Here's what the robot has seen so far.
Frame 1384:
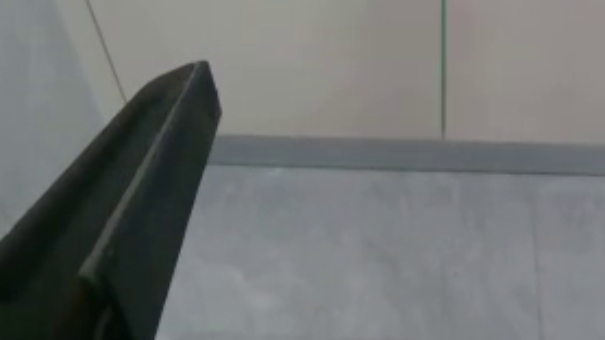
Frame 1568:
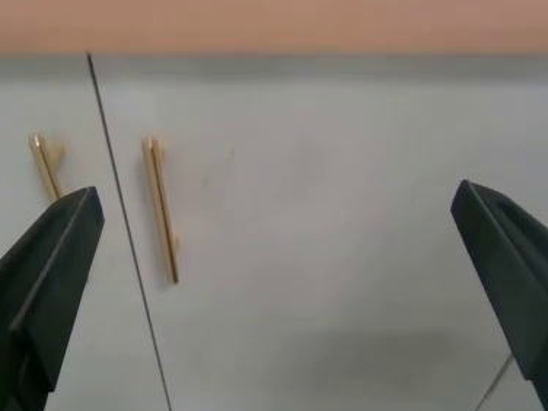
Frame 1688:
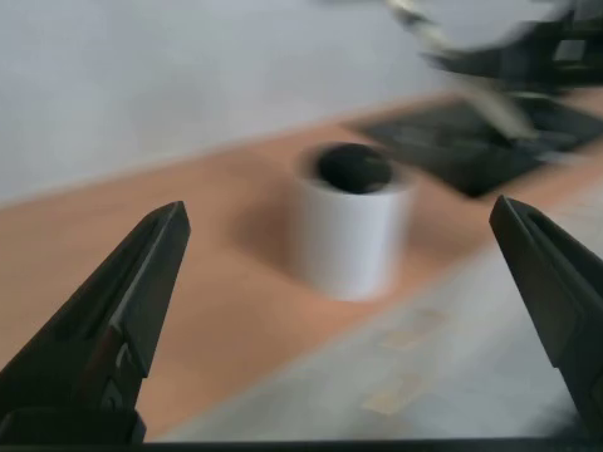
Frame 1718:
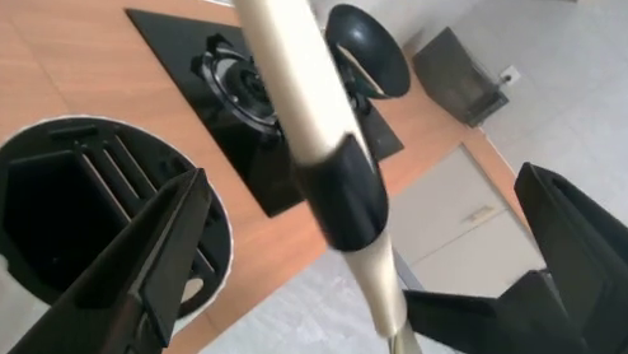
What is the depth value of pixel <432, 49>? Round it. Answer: It's roughly 1.61 m from the lens.
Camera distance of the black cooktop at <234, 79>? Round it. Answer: 0.74 m, roughly.
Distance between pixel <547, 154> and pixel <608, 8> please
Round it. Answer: Best guess: 0.54 m.
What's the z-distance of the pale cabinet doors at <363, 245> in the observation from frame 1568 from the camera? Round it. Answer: Around 0.40 m.
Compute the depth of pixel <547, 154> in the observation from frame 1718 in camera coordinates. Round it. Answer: Pixel <547, 154> in the observation from frame 1718 sits about 1.59 m away.
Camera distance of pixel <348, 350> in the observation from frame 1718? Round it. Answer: The depth is 1.80 m.
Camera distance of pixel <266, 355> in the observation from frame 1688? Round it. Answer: Looks like 0.54 m.
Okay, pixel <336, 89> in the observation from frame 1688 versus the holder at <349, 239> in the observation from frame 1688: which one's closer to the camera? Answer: It looks like the holder at <349, 239> in the observation from frame 1688 is nearer.
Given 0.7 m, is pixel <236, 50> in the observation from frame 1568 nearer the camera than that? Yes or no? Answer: Yes
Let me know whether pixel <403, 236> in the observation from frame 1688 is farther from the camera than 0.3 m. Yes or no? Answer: Yes
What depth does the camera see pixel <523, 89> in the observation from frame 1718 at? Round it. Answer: Close to 1.60 m.
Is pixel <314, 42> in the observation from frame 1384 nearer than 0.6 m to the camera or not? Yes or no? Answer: No
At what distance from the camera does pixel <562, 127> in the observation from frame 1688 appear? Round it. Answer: Its depth is about 1.18 m.
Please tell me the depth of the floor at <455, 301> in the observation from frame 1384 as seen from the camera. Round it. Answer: The depth is 0.84 m.
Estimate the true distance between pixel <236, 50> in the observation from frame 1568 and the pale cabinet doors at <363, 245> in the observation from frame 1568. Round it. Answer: Around 0.20 m.
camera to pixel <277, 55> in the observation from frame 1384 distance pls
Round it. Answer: The camera is 0.83 m from pixel <277, 55> in the observation from frame 1384.
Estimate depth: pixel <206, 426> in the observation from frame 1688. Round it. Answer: I'd estimate 0.49 m.
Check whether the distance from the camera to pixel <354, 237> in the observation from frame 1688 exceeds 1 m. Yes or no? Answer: No
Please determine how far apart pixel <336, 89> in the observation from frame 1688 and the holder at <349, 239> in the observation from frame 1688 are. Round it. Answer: It's about 0.72 m.
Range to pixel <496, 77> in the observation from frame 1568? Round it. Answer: 0.30 m from the camera.
